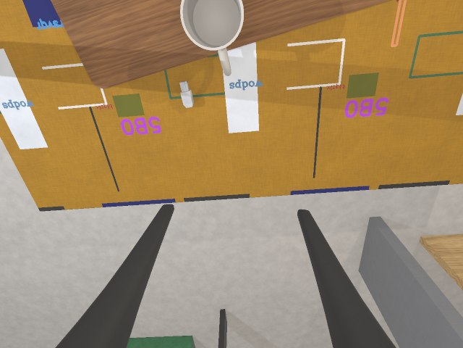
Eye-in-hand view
Prompt: How far should I advance the hand so its fingertips are level with the mug at column 213, row 25? Measure in cm.
Response: About 34.8 cm

Prompt: Determine the axial distance between the fingertips and the plug at column 186, row 95. Measure in cm.
Response: About 33.7 cm

Prompt: Exercise: find the lateral displacement from the fingertips to the plug at column 186, row 95. Measure in cm.
Response: 8.8 cm left

Prompt: Would a move to the left bring the gripper in line with the mug at column 213, row 25? Write 1 for yes and 0 for no.
Response: 1

Prompt: How far laterally do the gripper fingers have to travel to be aligned with the spot at column 309, row 156? Measure in cm.
Response: 13.2 cm right

Prompt: The spot at column 378, row 125, left or right of the fingertips, and how much? Measure in cm.
Response: 24.6 cm right

Prompt: How far off are the gripper fingertips from the spot at column 90, row 127? Measure in cm.
Response: About 44.5 cm

Prompt: What's the forward offset of the spot at column 309, row 156 from the fingertips along the tool axis? Measure in cm.
Response: About 35.5 cm

